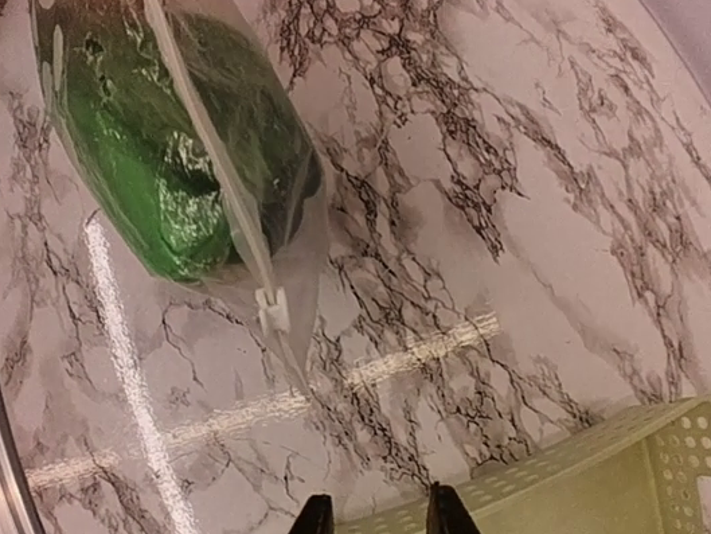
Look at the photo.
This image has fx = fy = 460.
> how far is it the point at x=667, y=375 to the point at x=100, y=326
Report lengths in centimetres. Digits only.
42.6
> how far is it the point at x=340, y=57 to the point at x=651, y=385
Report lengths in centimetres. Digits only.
35.7
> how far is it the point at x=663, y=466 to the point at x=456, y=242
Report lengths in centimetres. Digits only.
23.0
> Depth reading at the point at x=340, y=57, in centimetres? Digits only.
34.9
